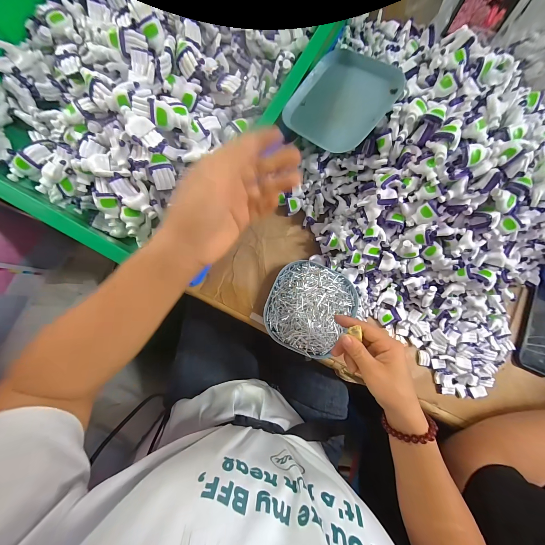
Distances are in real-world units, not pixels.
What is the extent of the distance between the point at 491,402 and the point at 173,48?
2.422 ft

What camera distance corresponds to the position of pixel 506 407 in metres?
0.420

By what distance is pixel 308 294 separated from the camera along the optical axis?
361 millimetres

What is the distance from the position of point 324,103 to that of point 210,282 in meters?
0.342

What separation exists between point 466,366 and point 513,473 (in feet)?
0.456

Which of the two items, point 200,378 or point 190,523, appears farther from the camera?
point 200,378

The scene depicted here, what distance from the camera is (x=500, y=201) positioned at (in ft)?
1.025

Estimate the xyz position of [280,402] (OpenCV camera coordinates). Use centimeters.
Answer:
(1.5, 23.0, 41.2)

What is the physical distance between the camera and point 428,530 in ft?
0.846

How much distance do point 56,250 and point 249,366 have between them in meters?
0.425

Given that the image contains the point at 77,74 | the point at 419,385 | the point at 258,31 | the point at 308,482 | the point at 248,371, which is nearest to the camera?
the point at 308,482

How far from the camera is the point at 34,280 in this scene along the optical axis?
0.426 meters

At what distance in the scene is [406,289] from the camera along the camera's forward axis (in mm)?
386

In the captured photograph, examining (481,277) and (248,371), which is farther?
(248,371)

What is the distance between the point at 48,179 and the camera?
27.3 centimetres

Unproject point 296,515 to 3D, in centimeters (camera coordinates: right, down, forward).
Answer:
(1.9, 19.8, 18.9)

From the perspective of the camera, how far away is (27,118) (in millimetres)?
307

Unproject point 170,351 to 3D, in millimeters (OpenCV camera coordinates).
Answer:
(-225, 174, 512)

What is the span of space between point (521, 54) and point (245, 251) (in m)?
0.590

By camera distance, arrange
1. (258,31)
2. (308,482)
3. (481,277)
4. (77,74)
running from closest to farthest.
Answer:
(308,482) → (77,74) → (258,31) → (481,277)

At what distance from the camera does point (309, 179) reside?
15.77 inches

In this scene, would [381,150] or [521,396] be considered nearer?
[381,150]

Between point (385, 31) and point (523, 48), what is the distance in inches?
9.35
